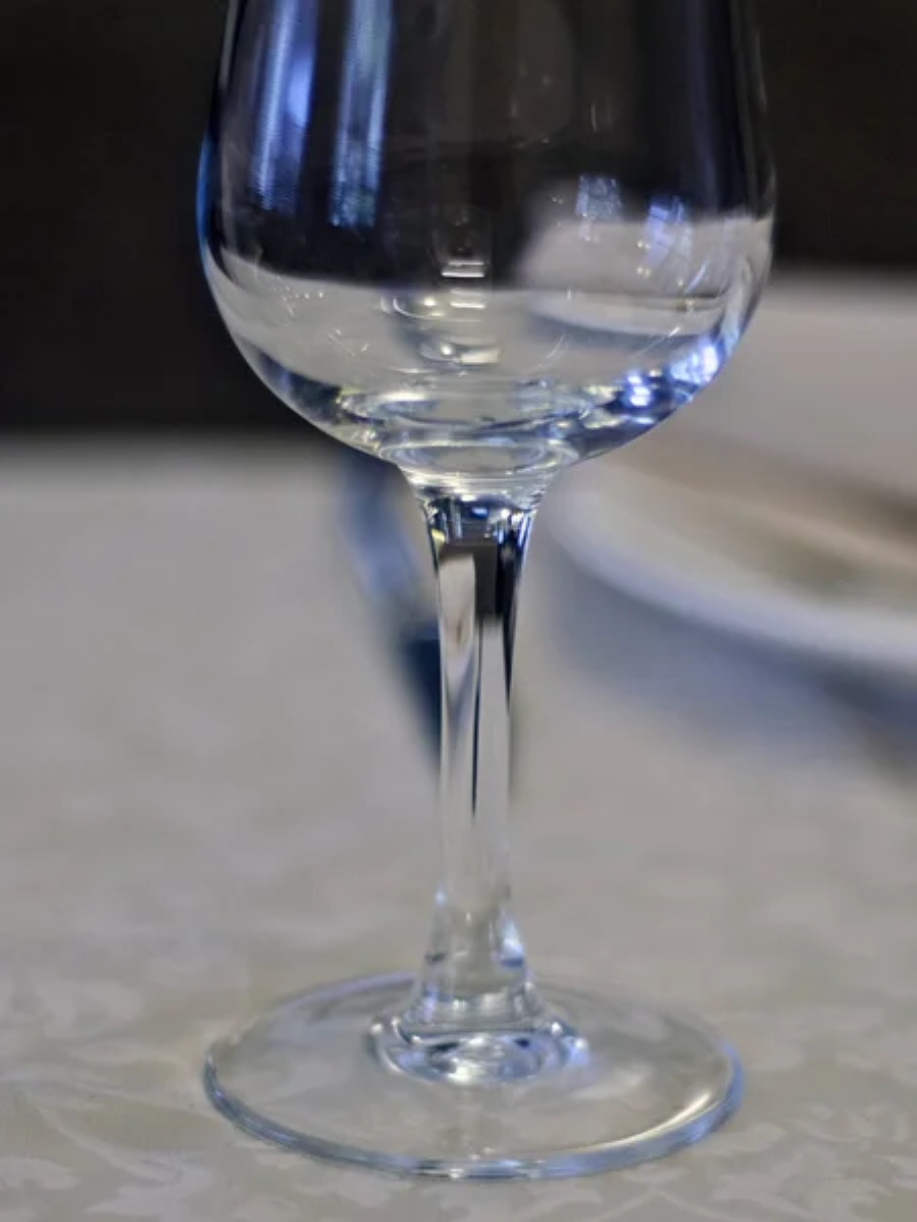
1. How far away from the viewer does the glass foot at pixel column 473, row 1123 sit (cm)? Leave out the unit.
32.3
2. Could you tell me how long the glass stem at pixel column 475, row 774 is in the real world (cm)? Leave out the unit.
6.4
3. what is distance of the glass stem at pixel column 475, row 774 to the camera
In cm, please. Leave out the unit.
34.8
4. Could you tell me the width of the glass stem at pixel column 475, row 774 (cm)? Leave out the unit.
0.8
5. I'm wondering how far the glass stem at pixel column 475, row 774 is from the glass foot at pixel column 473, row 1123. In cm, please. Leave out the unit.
4.5
